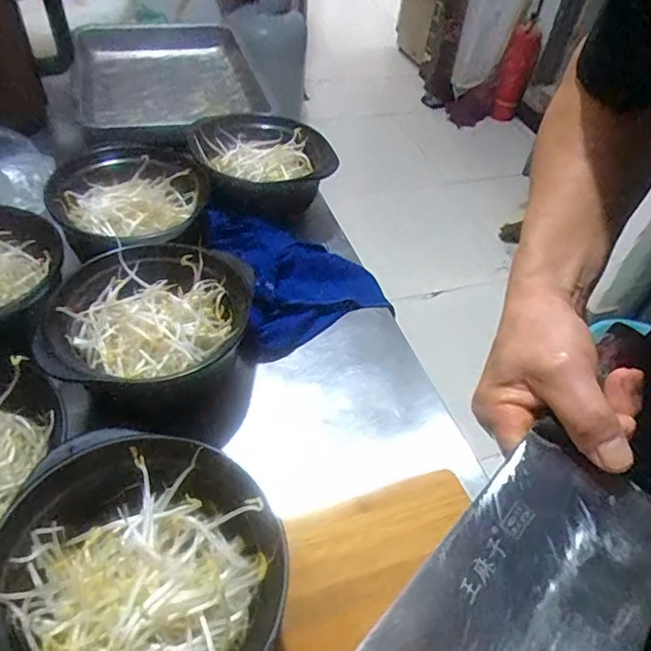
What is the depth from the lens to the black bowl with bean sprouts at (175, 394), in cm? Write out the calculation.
Edge pixels: (32, 340), (242, 340)
Physical size across the line of sight: about 19.4 cm
Size in pixels = 242 - 32 = 210 px
Focal length: about 560 px
Distance = focal length * physical size / size in pixels = 560 * 19.4 / 210 = 51.7 cm
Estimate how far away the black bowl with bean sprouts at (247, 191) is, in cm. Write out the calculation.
Edge pixels: (187, 133), (336, 170)
Physical size across the line of sight: about 19.6 cm
Size in pixels = sqrt((336 - 187)^2 + (170 - 133)^2) = 154 px
Distance = focal length * physical size / size in pixels = 560 * 19.6 / 154 = 71.3 cm
